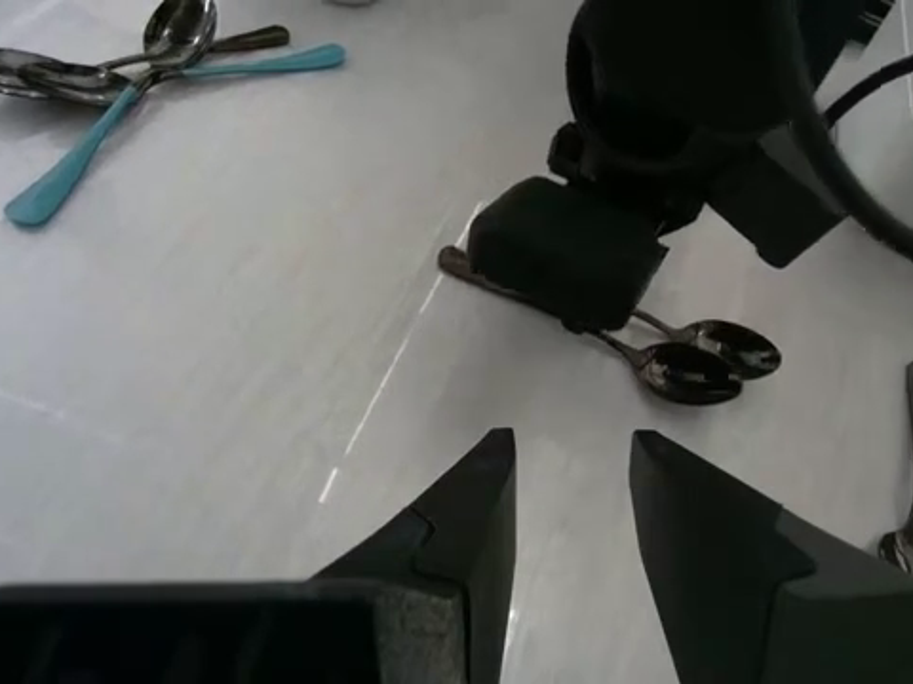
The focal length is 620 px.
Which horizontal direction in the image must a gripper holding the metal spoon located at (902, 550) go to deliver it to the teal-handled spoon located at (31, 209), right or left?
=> left
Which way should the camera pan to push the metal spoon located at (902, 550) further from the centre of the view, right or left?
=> left
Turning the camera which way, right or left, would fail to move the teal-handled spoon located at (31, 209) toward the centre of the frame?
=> right
